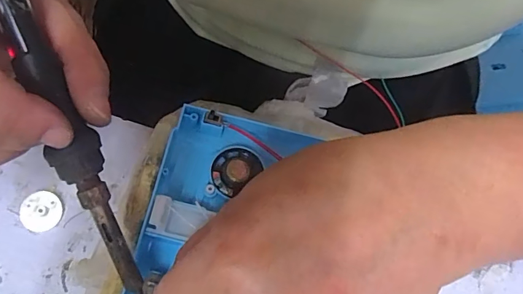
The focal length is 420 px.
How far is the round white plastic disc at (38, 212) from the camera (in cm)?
25.3
